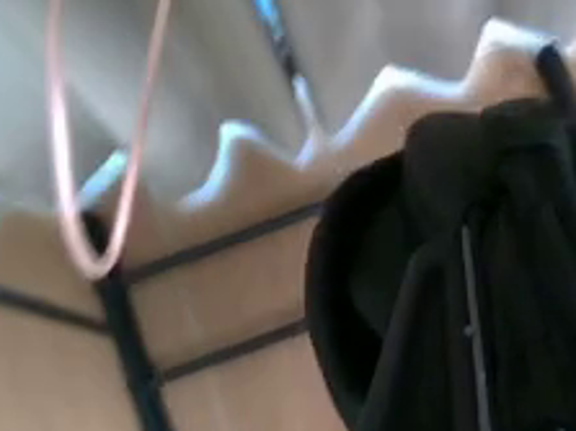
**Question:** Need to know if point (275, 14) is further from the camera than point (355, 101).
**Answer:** No.

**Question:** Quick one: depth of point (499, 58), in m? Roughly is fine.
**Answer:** 1.3m.

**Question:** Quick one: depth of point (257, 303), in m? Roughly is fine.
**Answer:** 1.3m.

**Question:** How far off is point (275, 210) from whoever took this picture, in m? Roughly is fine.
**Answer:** 1.3m.

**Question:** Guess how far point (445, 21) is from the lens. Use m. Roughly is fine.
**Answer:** 1.1m.

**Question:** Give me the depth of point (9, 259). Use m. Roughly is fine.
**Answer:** 1.4m.

